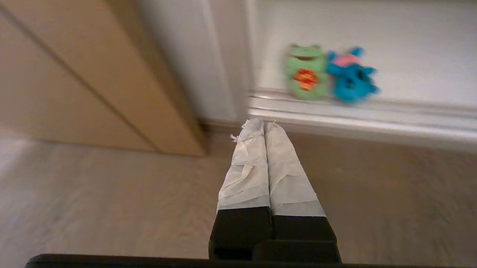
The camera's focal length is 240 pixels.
length of the green frog plush (mm)	166
the green frog plush width, estimated (mm)	115
point-to-point distance the green frog plush near [307, 75]–the teal-blue plush toy near [355, 86] (mm)	134
measured depth of the green frog plush (mm)	703
